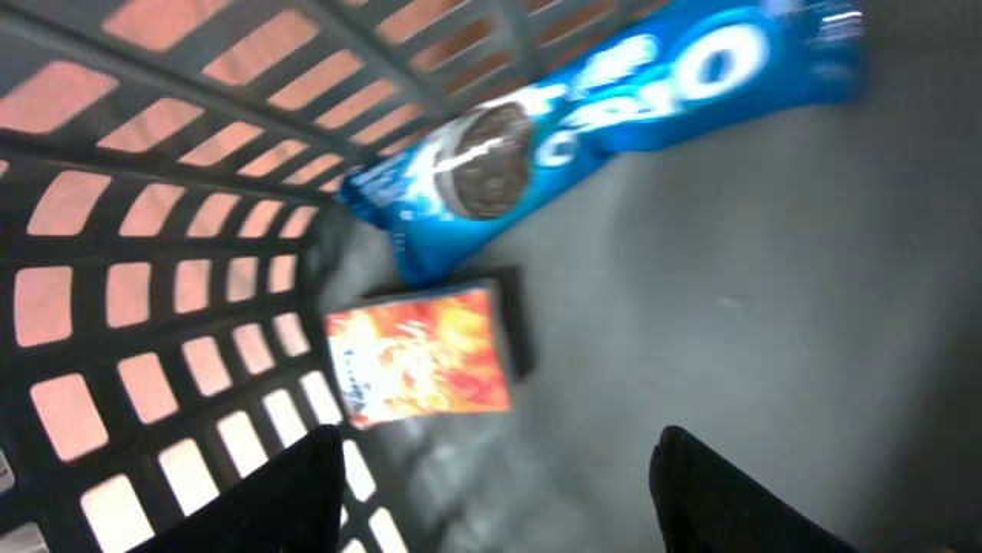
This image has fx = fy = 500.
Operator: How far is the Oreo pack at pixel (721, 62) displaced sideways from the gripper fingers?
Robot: 0.078 m to the right
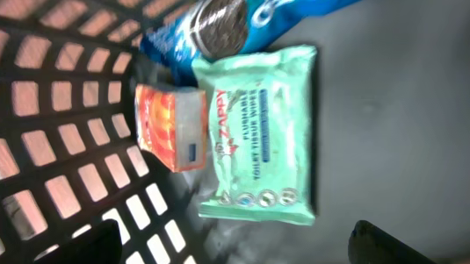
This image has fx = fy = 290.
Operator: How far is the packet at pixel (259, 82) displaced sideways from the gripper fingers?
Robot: 0.018 m to the right
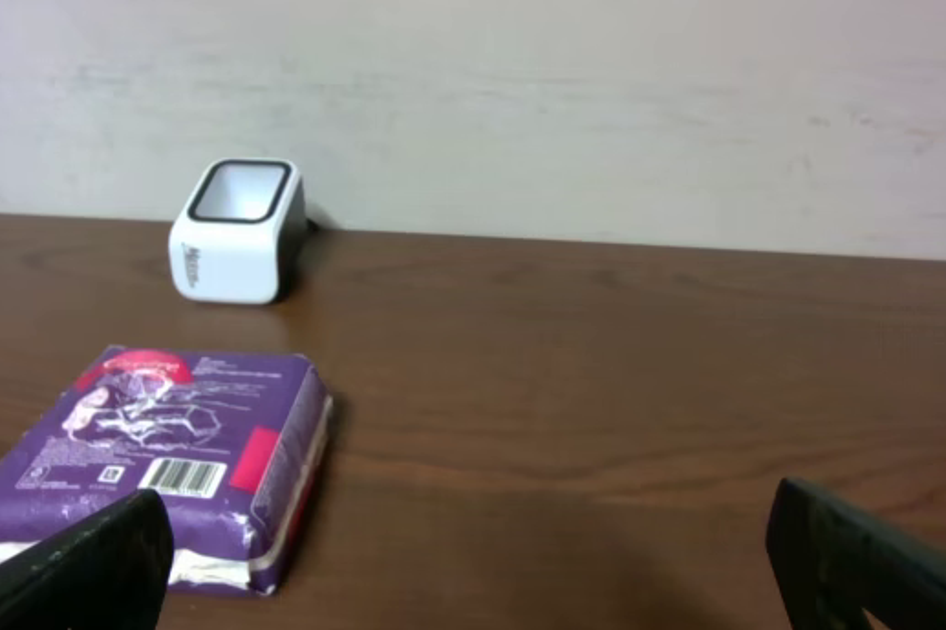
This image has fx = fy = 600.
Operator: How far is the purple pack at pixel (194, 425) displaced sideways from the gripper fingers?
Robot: 0.121 m to the left
